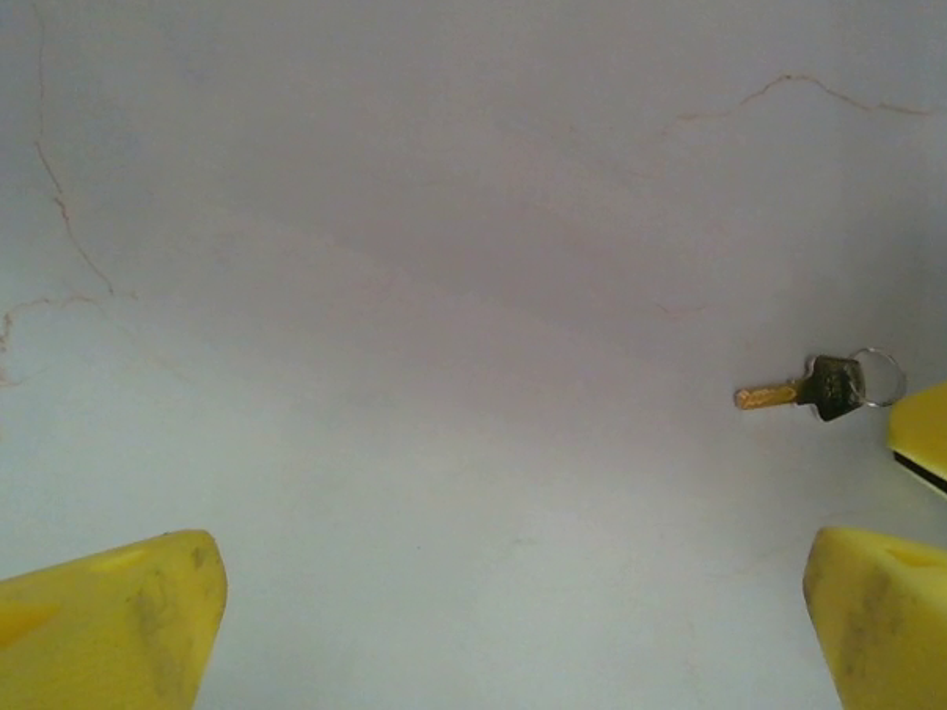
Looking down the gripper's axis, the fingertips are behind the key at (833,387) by 5 in.
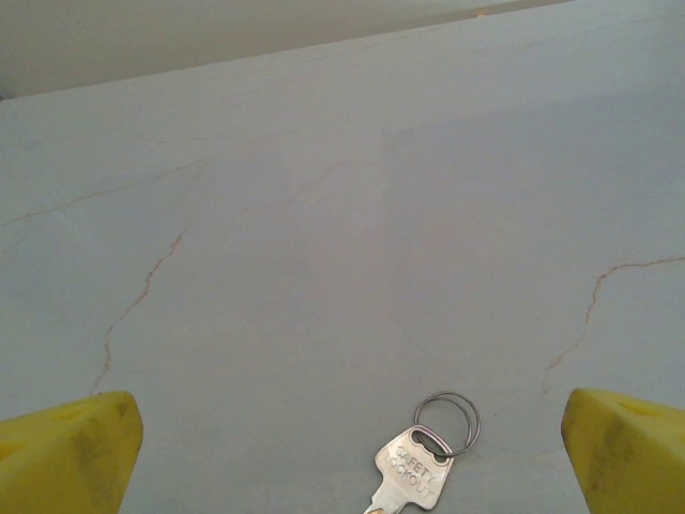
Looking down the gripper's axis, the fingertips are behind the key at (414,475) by 1 in.
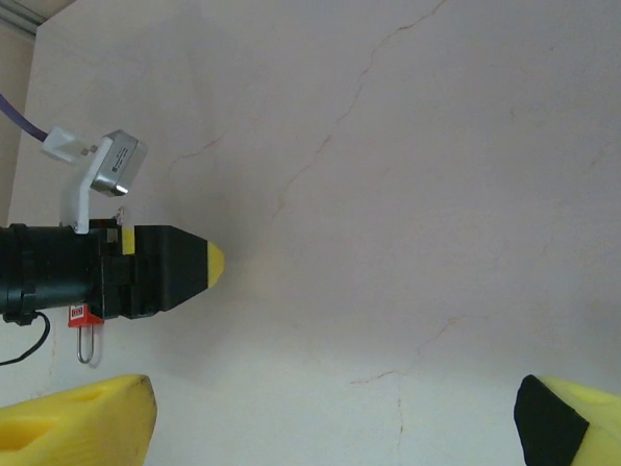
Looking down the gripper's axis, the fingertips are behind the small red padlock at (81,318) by 11 in.
